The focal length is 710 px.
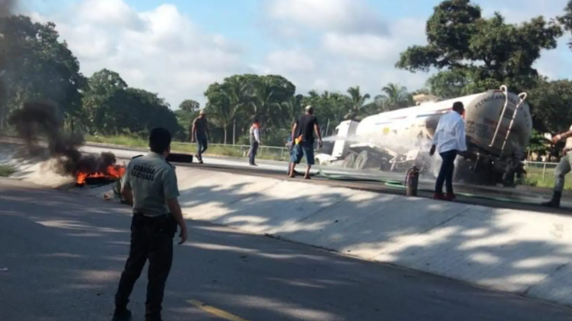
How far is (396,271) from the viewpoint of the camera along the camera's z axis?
8.50 meters

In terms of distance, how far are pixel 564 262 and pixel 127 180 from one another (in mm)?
4887

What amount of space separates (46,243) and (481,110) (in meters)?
14.3

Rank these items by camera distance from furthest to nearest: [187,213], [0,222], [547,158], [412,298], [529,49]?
1. [547,158]
2. [529,49]
3. [187,213]
4. [0,222]
5. [412,298]

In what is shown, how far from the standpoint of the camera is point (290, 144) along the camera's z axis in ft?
54.2

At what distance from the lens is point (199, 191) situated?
14.9 meters

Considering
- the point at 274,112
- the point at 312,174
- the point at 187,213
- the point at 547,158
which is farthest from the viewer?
the point at 274,112

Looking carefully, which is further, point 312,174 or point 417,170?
point 312,174

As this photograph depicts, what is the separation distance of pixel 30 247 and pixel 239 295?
3382mm

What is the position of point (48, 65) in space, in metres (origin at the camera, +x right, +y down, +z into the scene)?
(-7.10, -2.85, 21.61)

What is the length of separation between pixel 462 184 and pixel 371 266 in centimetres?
1217

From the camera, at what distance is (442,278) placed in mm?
8134

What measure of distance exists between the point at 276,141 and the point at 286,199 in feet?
181

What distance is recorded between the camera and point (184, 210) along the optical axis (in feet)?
46.2

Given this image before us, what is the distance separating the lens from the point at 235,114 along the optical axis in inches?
2965

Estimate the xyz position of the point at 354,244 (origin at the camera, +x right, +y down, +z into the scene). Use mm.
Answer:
(954, 1168, 9847)

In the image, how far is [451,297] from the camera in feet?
23.2

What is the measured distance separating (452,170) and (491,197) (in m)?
2.53

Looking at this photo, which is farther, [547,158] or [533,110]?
[547,158]

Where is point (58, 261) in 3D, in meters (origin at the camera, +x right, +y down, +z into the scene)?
(-2.48, 1.10, 7.90)

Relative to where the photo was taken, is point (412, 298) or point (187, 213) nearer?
point (412, 298)

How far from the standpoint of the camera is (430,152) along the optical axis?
10.9 metres

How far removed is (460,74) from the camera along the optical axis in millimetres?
43800
